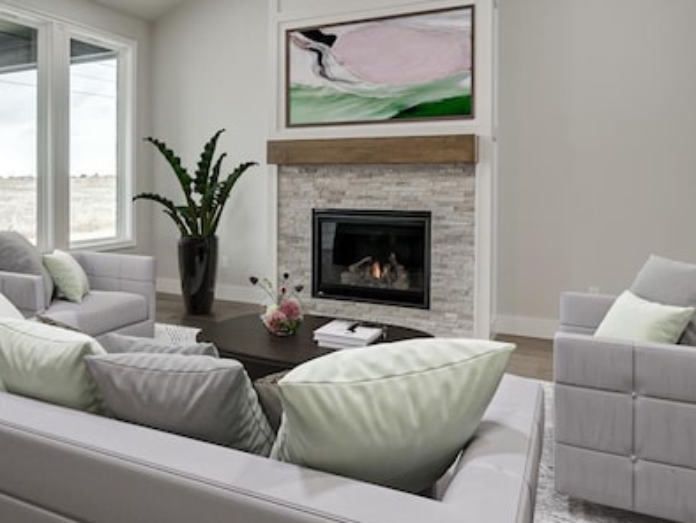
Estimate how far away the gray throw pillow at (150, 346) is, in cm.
165.8
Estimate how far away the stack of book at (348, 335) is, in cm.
312.3
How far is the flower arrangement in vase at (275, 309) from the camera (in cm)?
327.9
